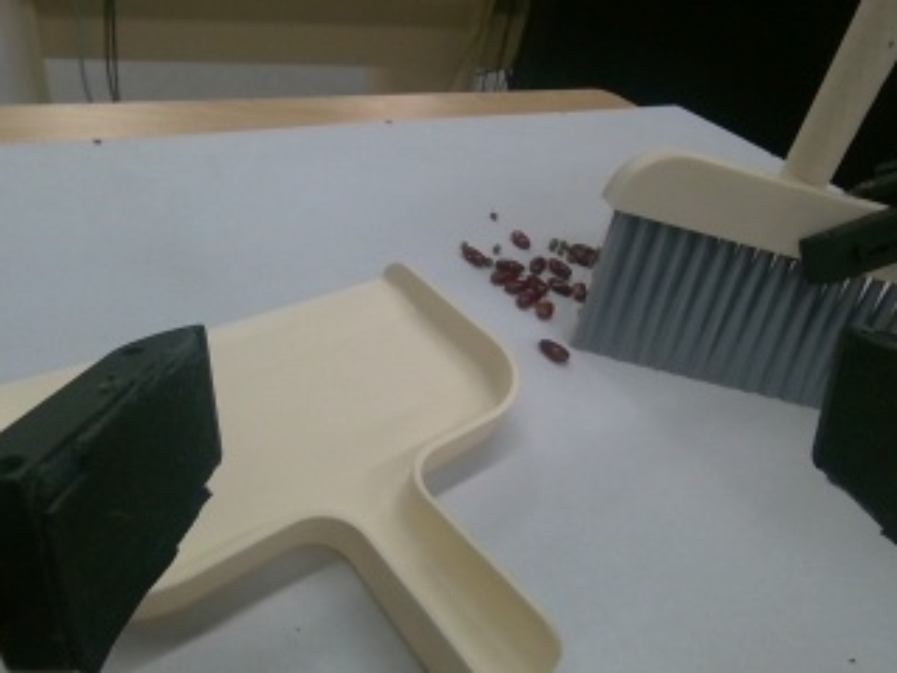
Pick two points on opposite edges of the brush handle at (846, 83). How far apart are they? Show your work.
True size ≈ 2.0 cm
Edge pixels: (828, 75), (873, 97)
Size in pixels = √((873 - 828)² + (97 - 75)²) = 50 px
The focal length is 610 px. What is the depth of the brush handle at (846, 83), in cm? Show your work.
Distance from the camera = focal length × true size / size in pixels = 610 × 2.0 / 50 = 24.4 cm
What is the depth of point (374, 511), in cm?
19.4
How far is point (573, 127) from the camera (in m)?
0.554
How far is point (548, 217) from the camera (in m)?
0.395
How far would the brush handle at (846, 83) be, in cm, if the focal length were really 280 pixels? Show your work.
Distance from the camera = focal length × true size / size in pixels = 280 × 2.0 / 50 = 11.2 cm
